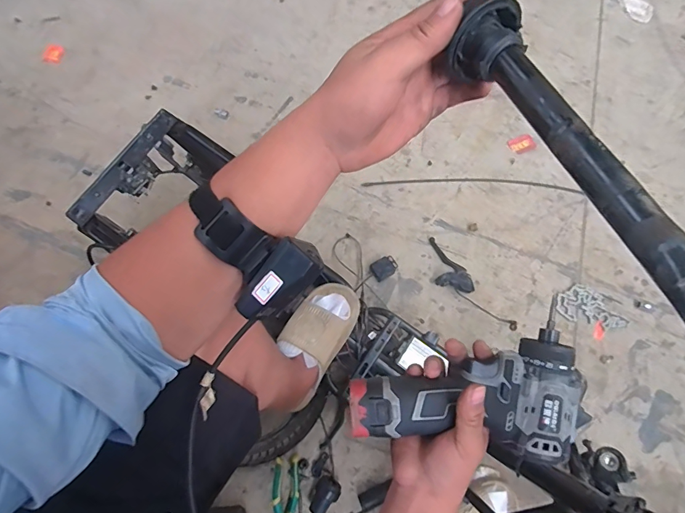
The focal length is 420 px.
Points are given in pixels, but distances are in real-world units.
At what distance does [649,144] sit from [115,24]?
1628 millimetres

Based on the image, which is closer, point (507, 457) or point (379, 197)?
point (507, 457)

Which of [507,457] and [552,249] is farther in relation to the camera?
[552,249]

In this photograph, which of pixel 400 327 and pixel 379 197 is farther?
pixel 379 197

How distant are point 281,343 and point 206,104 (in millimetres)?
801

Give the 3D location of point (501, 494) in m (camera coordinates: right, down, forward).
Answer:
(0.324, 0.485, 0.839)

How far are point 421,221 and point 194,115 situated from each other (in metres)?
0.730

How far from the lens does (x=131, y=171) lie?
611mm

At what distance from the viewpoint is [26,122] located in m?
1.151

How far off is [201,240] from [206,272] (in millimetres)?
25

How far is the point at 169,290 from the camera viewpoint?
302mm

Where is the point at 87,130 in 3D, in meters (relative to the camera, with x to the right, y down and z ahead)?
(-0.714, -0.353, 1.171)

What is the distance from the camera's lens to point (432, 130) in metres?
1.165

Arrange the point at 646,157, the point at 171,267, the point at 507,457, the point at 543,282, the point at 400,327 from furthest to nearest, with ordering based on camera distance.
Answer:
1. the point at 646,157
2. the point at 543,282
3. the point at 400,327
4. the point at 507,457
5. the point at 171,267

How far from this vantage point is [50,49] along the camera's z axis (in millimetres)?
1241

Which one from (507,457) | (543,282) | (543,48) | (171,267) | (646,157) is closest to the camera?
(171,267)

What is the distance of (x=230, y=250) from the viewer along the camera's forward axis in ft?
0.986

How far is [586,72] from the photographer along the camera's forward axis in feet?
4.111

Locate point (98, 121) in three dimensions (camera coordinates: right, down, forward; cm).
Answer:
(-68.7, -38.0, 118.0)

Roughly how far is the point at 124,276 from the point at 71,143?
1.080 m

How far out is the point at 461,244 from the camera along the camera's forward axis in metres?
1.067

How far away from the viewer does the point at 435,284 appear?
1.033m

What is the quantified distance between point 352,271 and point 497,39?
0.796 metres
